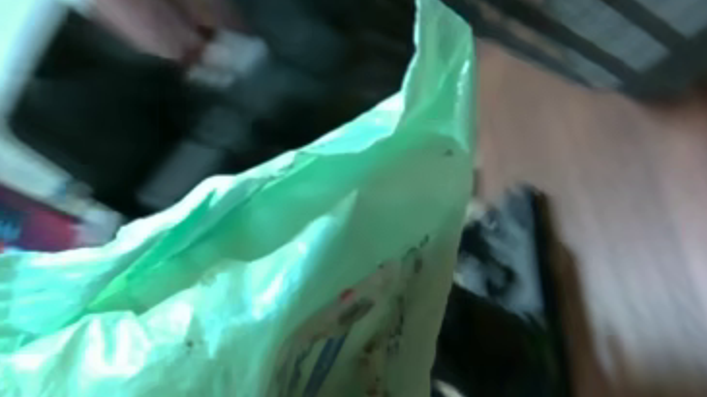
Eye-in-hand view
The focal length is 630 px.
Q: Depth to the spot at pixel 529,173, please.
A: 540 mm.
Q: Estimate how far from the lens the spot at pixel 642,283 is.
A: About 407 mm.
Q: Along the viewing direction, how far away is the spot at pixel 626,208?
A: 445 mm or so.
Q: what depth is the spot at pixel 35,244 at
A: Roughly 1398 mm.
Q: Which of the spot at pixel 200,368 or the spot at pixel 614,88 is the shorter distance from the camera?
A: Closer: the spot at pixel 200,368
